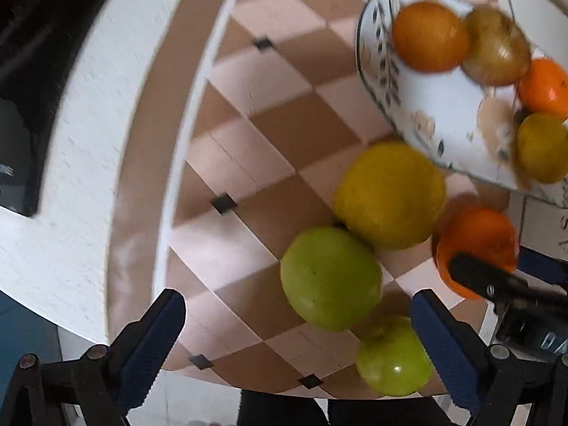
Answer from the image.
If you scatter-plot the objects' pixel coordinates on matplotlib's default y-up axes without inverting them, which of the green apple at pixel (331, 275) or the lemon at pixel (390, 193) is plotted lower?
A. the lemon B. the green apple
A.

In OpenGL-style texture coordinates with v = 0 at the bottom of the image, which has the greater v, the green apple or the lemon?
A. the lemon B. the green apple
A.

